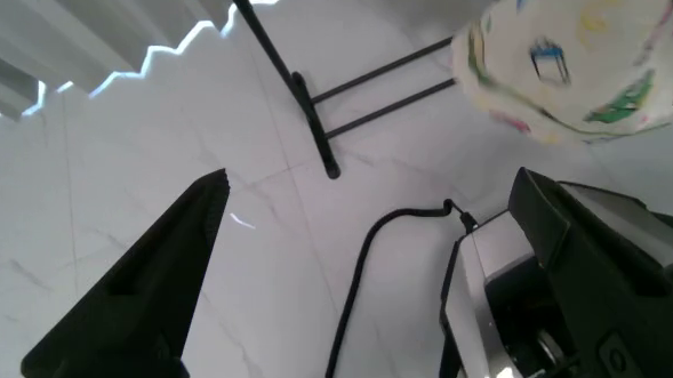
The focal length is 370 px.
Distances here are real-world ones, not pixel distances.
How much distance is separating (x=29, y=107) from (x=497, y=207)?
69.03 inches

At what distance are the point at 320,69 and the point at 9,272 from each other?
1.28 metres

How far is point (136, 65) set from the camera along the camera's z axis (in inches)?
55.08

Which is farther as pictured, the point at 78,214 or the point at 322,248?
the point at 78,214

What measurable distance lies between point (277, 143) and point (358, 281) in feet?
1.71

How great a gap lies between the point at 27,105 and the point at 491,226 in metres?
1.72

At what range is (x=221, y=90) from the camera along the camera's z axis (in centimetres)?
132.4

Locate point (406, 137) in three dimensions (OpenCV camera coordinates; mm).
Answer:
(216, -159, 1148)

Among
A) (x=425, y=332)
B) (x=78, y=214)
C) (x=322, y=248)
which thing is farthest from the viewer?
(x=78, y=214)

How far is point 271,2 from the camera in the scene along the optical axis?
1382 mm

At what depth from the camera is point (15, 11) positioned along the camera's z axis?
111.2 centimetres

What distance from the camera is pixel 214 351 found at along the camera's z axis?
106.5 cm

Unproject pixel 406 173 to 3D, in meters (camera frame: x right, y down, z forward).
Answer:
(0.209, -0.047, 1.114)

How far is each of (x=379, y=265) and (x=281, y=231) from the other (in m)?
0.32

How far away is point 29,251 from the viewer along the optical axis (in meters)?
1.28

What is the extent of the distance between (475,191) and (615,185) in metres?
0.36

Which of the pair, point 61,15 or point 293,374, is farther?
point 61,15

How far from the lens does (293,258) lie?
1104 millimetres

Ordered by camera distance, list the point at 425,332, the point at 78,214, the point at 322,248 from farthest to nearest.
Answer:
the point at 78,214
the point at 322,248
the point at 425,332

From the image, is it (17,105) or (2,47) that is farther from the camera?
(17,105)

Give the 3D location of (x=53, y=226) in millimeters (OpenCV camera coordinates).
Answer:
(-996, 133, 1292)

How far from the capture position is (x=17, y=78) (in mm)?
1374

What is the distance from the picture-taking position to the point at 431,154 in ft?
3.67
